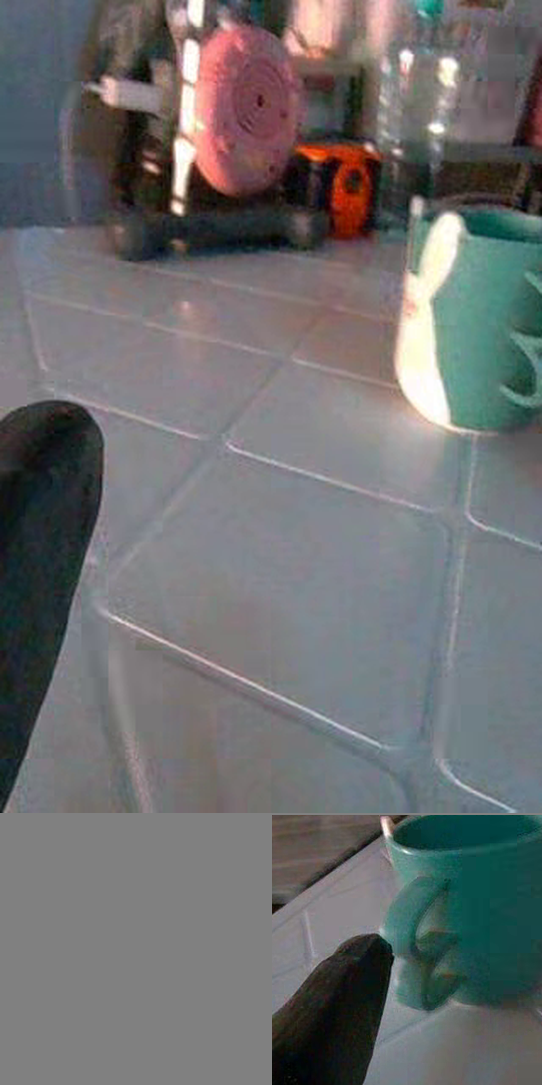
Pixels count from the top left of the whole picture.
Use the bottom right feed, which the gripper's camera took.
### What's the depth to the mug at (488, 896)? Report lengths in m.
0.134 metres.

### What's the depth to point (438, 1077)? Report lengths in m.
0.158 metres.

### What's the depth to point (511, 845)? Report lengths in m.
0.125 metres.

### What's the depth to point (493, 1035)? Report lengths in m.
0.169 metres.

